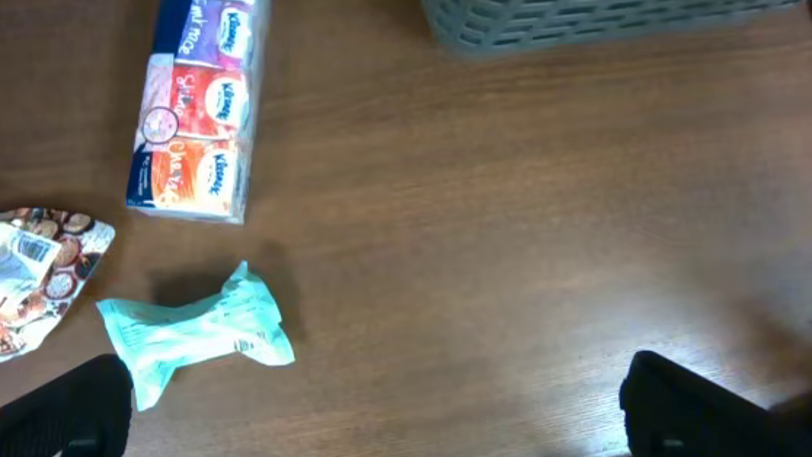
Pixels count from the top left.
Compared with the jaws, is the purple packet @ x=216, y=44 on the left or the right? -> left
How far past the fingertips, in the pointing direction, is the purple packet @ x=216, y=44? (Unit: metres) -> 0.293
